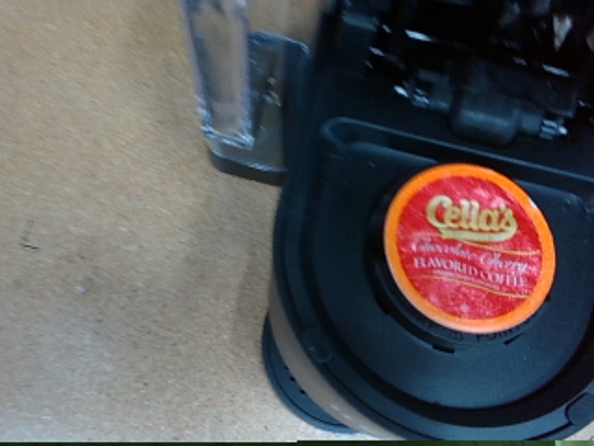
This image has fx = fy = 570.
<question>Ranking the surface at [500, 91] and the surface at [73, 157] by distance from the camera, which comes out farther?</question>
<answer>The surface at [73, 157].</answer>
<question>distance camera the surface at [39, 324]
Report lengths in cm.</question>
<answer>41.8 cm.</answer>
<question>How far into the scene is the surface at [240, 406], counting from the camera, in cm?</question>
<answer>41.3 cm.</answer>
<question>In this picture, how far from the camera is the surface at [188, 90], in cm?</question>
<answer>48.6 cm.</answer>
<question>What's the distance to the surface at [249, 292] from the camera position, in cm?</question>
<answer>43.9 cm.</answer>
